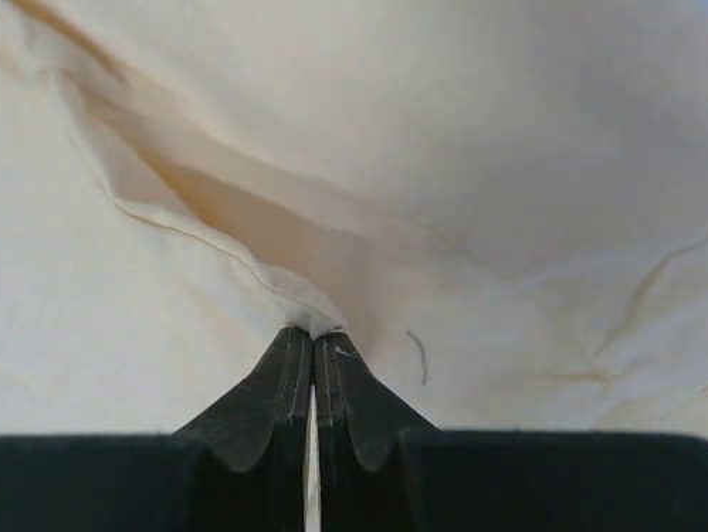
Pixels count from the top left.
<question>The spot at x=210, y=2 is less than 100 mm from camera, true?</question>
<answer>No</answer>
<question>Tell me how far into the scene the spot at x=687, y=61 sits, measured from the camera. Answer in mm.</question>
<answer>It's roughly 150 mm from the lens.</answer>
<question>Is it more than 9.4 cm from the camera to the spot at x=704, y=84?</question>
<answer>Yes</answer>
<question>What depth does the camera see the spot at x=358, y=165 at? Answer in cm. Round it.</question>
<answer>It's about 17 cm away.</answer>
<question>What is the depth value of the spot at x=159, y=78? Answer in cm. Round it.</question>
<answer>The depth is 15 cm.</answer>
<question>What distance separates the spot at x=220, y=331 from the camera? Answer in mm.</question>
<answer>That's 204 mm.</answer>
